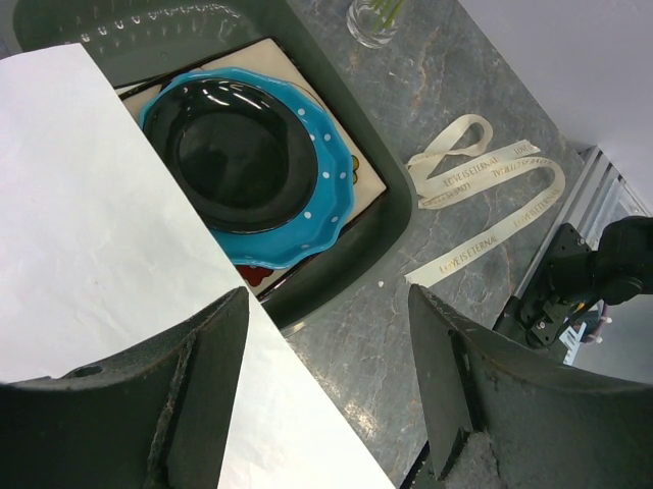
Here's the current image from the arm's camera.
[INFO] camera depth of the spot at (51,62): 0.293 m
[INFO] camera depth of the spot at (127,218): 0.291 m
[INFO] camera depth of the spot at (611,189): 0.695 m
[INFO] camera depth of the spot at (493,231): 0.542 m
[INFO] camera depth of the spot at (401,367): 0.431 m
[INFO] camera depth of the spot at (233,249): 0.325 m
[INFO] the spot at (613,186) camera distance: 0.700 m
